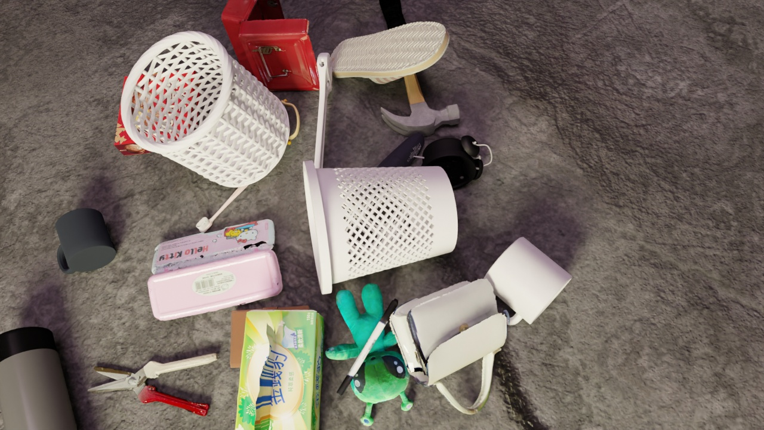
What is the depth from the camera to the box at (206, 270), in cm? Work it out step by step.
Opposite edges: (147, 286), (277, 257)
Physical size across the view ≈ 20.9 cm
Size in pixels = sqrt((277 - 147)^2 + (286 - 257)^2) = 133 px
Focal length ≈ 550 px
Depth = focal length * physical size / size in pixels = 550 * 20.9 / 133 = 86.4 cm
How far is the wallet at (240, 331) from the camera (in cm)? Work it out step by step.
Opposite edges: (231, 368), (306, 305)
Physical size across the view ≈ 14.8 cm
Size in pixels = sqrt((306 - 231)^2 + (368 - 305)^2) = 98 px
Depth = focal length * physical size / size in pixels = 550 * 14.8 / 98 = 83.1 cm
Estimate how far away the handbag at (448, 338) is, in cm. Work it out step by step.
Opposite edges: (431, 293), (477, 411)
Physical size across the view ≈ 17.5 cm
Size in pixels = sqrt((477 - 431)^2 + (411 - 293)^2) = 127 px
Depth = focal length * physical size / size in pixels = 550 * 17.5 / 127 = 75.8 cm
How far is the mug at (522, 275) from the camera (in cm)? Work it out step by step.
Opposite edges: (561, 267), (509, 325)
Physical size across the view ≈ 11.4 cm
Size in pixels = sqrt((561 - 509)^2 + (325 - 267)^2) = 78 px
Depth = focal length * physical size / size in pixels = 550 * 11.4 / 78 = 80.4 cm
